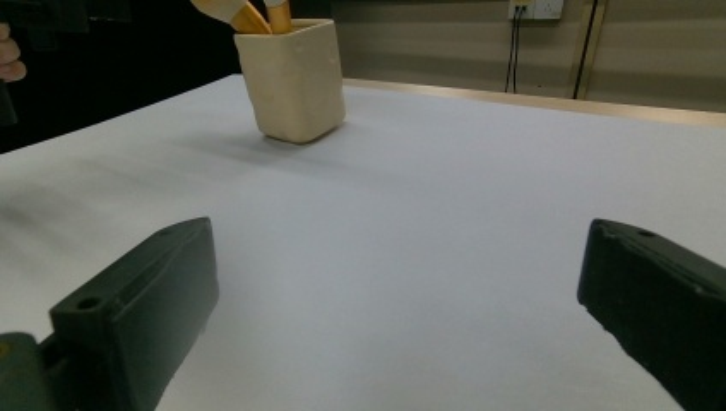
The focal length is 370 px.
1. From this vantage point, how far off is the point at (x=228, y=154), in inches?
Roughly 15.3 in.
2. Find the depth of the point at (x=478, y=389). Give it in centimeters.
Roughly 15.7 cm.
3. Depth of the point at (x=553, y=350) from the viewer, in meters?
Roughly 0.168 m.
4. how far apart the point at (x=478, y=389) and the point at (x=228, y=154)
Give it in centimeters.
Roughly 32.5 cm.
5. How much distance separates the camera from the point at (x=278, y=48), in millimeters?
Roughly 329 mm.
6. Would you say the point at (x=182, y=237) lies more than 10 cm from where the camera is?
No.
